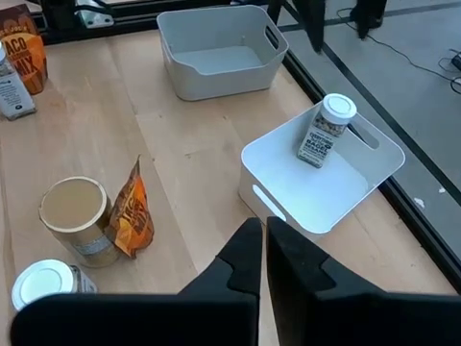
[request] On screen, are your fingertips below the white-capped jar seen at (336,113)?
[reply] Yes.
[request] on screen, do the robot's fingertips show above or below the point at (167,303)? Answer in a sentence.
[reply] The robot's fingertips appear above the point at (167,303) in the image.
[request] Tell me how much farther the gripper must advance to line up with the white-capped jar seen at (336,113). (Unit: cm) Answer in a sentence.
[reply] Along the gripper's pointing direction, the white-capped jar seen at (336,113) lies ahead of the fingertips by 29.6 centimeters.
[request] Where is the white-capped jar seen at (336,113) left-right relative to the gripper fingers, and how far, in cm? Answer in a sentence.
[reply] The side offset from the fingertips to the white-capped jar seen at (336,113) works out to 11.9 centimeters right.
